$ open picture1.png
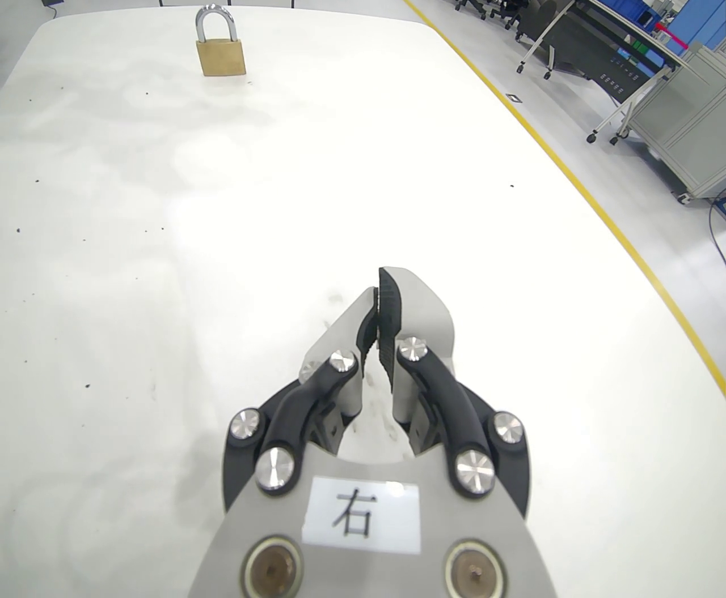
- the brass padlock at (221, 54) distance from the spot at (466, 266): 33.2 centimetres
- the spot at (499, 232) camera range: 24.5 centimetres
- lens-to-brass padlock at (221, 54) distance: 27.1 centimetres
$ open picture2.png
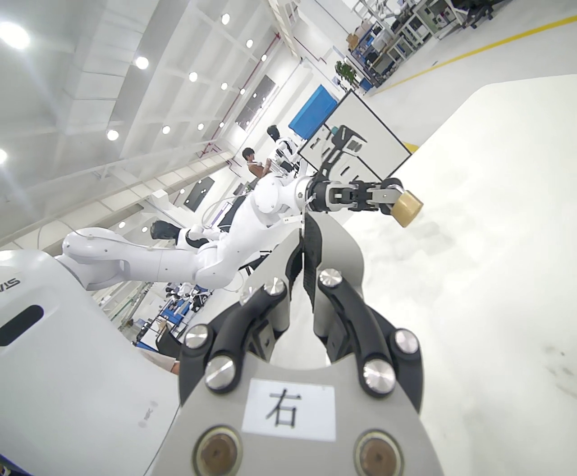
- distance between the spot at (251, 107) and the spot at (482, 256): 764.2 centimetres
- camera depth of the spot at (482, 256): 25.8 centimetres
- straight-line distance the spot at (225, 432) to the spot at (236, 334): 3.0 centimetres
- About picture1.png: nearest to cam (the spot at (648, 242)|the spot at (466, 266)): The spot at (466, 266)
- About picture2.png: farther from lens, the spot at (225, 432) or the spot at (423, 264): The spot at (423, 264)
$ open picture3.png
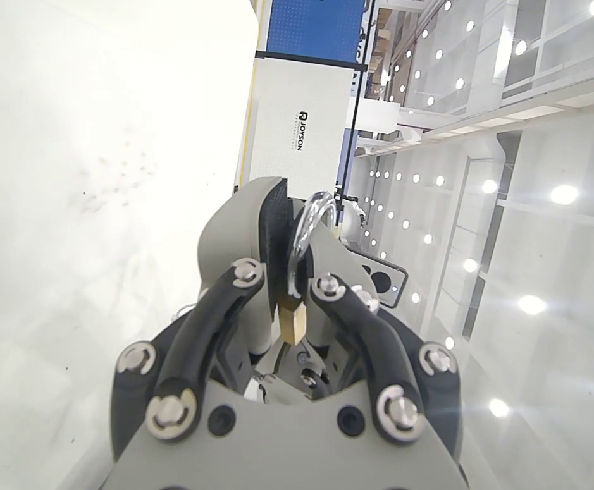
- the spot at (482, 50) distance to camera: 682.5 centimetres
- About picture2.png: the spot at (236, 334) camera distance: 8.0 centimetres
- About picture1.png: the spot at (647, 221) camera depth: 160.5 centimetres
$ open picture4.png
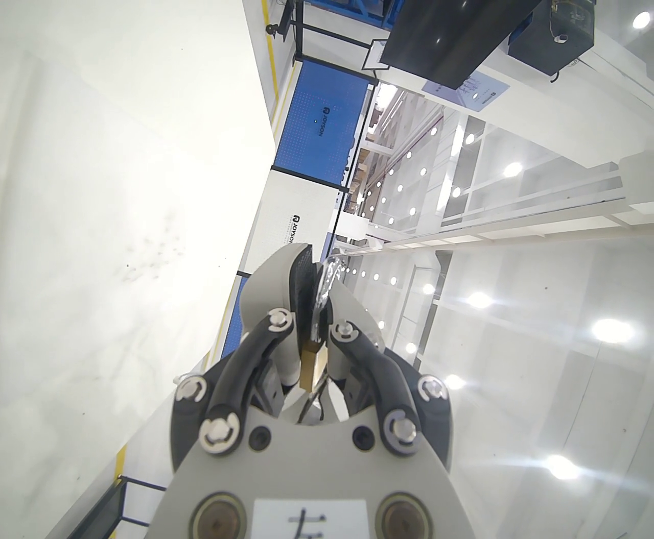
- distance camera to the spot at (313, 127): 299.7 centimetres
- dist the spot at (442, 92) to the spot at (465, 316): 618.8 centimetres
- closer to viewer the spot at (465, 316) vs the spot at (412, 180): The spot at (465, 316)
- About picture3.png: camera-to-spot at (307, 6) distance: 257.5 centimetres
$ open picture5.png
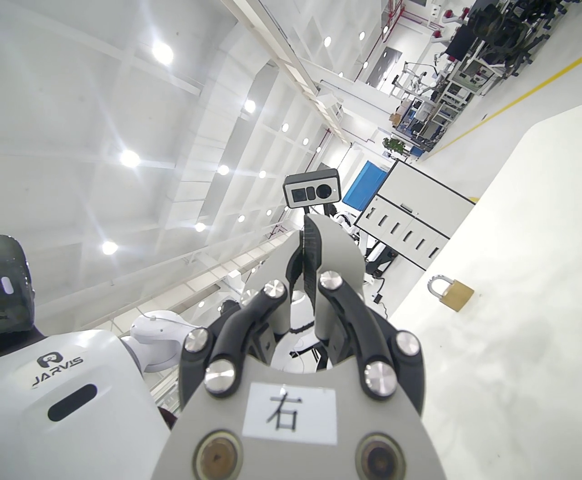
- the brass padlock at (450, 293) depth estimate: 33.6 centimetres
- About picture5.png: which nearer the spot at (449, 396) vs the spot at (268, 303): The spot at (268, 303)
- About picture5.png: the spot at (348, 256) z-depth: 10.5 centimetres
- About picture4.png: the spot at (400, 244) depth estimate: 913.0 centimetres
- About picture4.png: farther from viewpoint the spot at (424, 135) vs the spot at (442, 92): The spot at (424, 135)
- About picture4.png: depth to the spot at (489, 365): 613.2 centimetres
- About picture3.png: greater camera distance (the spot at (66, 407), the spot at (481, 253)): The spot at (481, 253)
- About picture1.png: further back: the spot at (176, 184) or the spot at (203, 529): The spot at (176, 184)
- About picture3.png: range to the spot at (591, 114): 533.5 centimetres
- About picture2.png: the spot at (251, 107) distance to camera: 674.3 centimetres
